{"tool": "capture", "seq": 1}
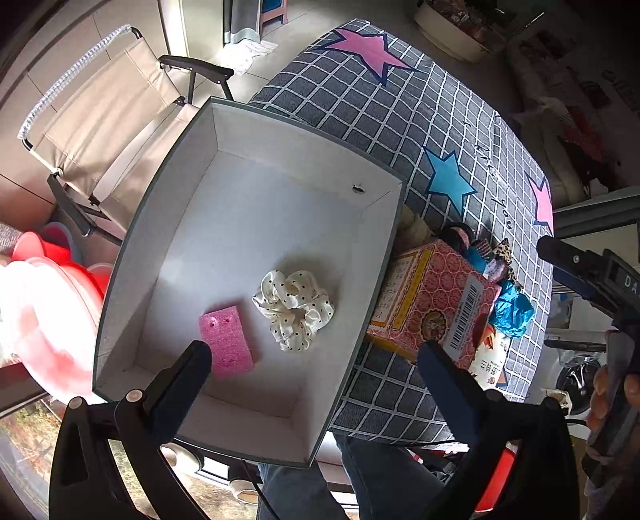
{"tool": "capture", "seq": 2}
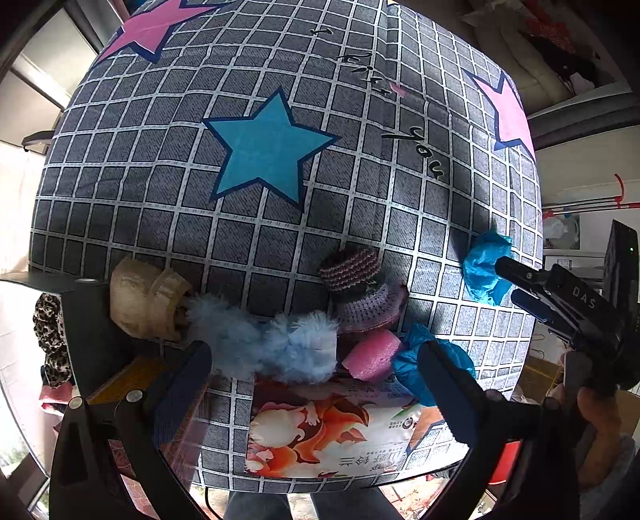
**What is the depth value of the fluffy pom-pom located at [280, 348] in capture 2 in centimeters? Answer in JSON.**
{"result_cm": 18.1}

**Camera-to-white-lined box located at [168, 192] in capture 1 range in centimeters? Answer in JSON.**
{"result_cm": 18.7}

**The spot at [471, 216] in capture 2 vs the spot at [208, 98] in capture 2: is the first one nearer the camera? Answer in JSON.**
{"result": false}

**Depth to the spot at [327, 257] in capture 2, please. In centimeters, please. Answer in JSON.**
{"result_cm": 20.3}

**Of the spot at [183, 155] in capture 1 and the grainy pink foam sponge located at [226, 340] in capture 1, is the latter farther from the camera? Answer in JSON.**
{"result": true}

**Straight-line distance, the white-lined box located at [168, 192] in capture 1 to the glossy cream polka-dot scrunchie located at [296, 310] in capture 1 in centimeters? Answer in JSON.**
{"result_cm": 16.9}

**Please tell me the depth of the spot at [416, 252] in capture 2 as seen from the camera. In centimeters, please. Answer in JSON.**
{"result_cm": 23.8}

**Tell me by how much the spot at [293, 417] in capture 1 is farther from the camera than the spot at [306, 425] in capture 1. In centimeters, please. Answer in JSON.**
{"result_cm": 4.2}

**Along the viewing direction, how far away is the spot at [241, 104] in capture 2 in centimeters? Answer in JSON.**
{"result_cm": 19.9}

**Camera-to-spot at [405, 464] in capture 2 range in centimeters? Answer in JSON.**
{"result_cm": 25.5}

